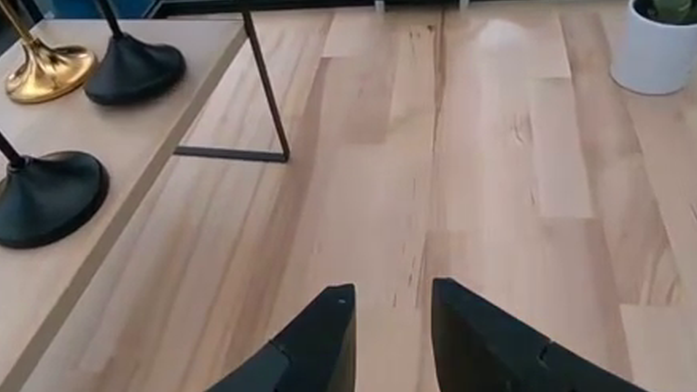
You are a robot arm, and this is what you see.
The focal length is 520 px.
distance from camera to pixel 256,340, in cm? 38.1 cm
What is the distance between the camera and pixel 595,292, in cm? 37.3 cm
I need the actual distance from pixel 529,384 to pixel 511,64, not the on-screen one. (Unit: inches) 21.9 in
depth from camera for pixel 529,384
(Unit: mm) 62 mm
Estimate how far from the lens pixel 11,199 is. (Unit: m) 0.273 m
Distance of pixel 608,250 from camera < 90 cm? Yes
